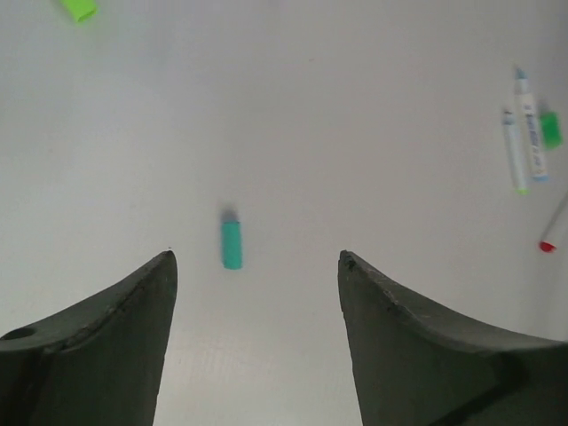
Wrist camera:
Along the camera's viewing axis, the bright green cap @ [548, 119] is 363 mm out.
To center on the bright green cap @ [548, 119], the arm must translate right.
